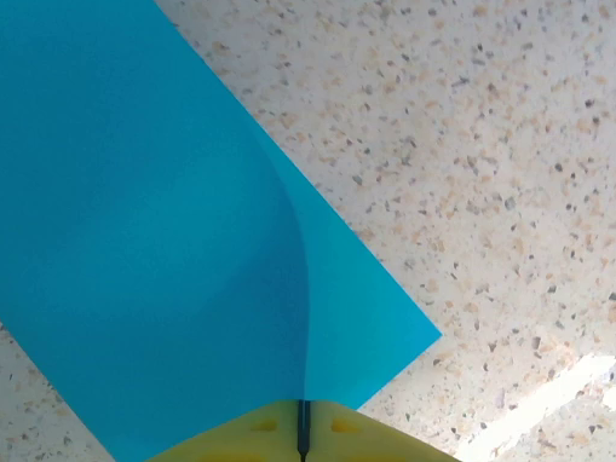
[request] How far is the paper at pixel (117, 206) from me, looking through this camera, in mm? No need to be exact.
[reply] approximately 137 millimeters
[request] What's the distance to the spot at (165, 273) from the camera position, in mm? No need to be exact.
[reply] approximately 135 millimeters
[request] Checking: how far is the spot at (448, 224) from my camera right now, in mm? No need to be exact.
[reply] approximately 137 millimeters
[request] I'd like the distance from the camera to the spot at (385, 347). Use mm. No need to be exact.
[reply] approximately 133 millimeters
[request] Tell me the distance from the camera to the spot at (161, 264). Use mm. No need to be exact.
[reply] approximately 135 millimeters
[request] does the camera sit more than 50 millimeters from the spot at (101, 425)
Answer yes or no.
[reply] yes
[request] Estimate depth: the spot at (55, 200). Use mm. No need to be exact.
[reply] approximately 137 millimeters
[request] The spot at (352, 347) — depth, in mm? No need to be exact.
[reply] approximately 133 millimeters
